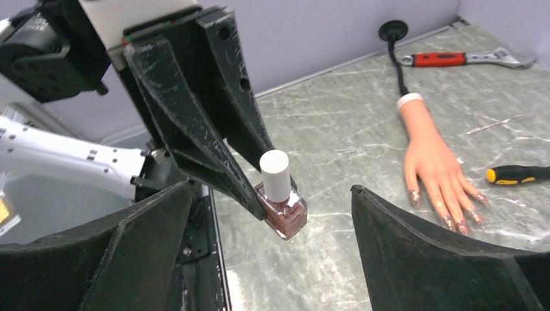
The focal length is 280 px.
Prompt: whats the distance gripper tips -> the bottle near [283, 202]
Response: about 2.7 centimetres

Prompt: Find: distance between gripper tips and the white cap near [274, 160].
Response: about 1.6 centimetres

